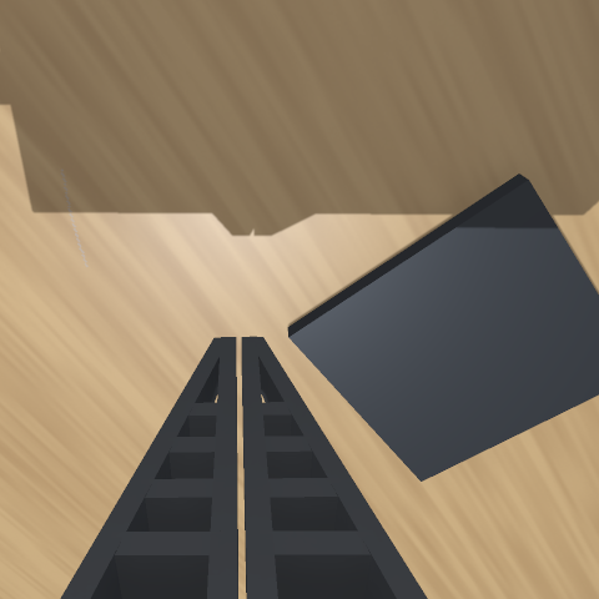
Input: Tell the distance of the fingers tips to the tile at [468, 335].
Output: That's about 8.0 cm.
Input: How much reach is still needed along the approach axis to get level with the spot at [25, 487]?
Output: Roughly 5.0 cm.
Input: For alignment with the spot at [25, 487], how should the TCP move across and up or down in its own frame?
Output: 8.1 cm to the left and 9.7 cm down should do it.
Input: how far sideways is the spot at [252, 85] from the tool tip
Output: Around 0.3 cm to the right.
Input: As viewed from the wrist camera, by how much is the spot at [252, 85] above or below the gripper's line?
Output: You need 4.9 cm up.
